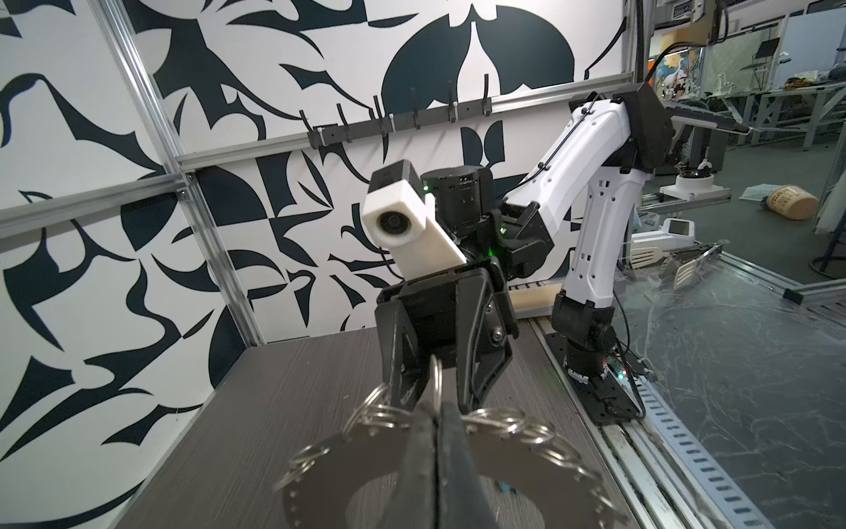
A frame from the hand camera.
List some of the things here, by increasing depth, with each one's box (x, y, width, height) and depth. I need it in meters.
wooden board: [117, 323, 520, 206], 0.596 m
metal slotted spatula: [673, 244, 50, 46], 0.693 m

